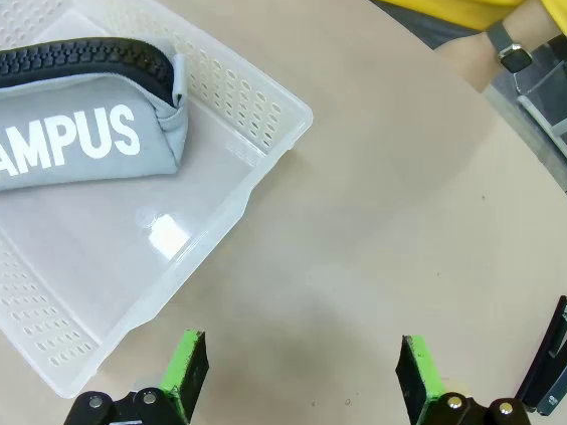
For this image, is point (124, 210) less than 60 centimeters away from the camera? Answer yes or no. yes
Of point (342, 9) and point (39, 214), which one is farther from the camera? Point (342, 9) is further.
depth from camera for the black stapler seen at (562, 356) The black stapler seen at (562, 356) sits about 24.0 centimeters away.
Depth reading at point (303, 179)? Approximately 27.3 centimeters.
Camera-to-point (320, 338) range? It's about 24.9 centimeters away.
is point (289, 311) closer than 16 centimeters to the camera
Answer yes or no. no
